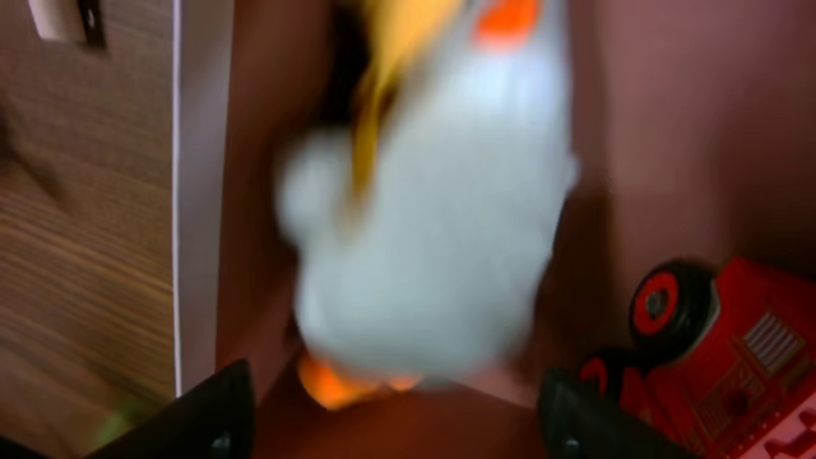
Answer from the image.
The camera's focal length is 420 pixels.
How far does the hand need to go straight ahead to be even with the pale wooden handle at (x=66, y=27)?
Approximately 3.9in
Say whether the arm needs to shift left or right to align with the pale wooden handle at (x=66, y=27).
Left
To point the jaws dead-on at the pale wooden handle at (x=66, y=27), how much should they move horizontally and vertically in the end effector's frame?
Left by 5.1in and up by 3.0in
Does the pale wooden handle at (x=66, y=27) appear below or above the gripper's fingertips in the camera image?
Above
